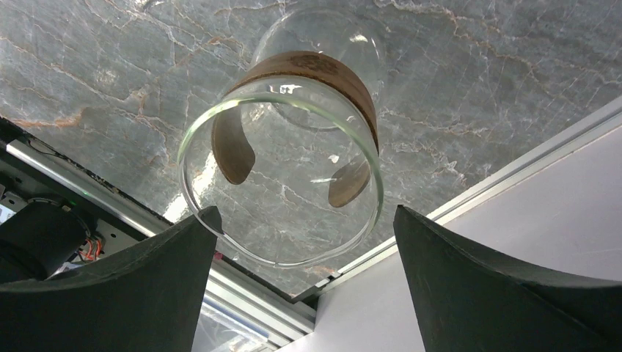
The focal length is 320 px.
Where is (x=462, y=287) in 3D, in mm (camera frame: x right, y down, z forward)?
(41, 30, 85)

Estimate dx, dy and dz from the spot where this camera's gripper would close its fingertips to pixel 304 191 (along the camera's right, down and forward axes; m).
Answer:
(-0.002, -0.004, 0.128)

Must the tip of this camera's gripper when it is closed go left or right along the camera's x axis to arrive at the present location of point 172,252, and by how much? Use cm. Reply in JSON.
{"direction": "left", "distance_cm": 4.1}

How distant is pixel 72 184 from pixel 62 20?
163 millimetres

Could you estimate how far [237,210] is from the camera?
303 mm

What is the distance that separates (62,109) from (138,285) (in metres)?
0.260

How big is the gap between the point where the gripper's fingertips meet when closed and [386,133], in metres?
0.116

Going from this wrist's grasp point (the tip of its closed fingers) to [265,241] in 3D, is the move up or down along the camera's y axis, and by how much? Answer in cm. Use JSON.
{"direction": "down", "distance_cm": 4.8}

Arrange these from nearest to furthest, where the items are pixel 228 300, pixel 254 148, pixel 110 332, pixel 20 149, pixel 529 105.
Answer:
pixel 110 332, pixel 529 105, pixel 254 148, pixel 20 149, pixel 228 300

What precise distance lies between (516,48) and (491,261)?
0.554 ft

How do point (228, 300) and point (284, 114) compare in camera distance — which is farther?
point (228, 300)

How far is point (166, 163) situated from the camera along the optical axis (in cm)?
28.2

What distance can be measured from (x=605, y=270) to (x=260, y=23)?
0.263 meters

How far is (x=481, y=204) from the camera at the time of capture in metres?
0.266

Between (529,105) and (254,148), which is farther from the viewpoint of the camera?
(254,148)

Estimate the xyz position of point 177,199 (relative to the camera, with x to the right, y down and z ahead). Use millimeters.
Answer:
(-128, 22, 305)

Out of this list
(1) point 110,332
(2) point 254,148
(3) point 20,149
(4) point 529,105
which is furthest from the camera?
(3) point 20,149

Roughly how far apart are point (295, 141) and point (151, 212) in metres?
0.184

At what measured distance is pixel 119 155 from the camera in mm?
284

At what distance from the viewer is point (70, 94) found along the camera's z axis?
10.00 inches

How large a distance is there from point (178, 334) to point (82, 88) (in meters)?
0.235

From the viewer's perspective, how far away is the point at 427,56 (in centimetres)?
20.1

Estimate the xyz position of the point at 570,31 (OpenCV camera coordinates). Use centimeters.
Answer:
(15.2, -8.5, 18.3)

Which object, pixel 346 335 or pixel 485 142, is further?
pixel 346 335

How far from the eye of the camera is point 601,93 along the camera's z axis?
20.0cm

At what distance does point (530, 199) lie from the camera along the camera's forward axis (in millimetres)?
241

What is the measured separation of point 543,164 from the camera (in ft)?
0.763
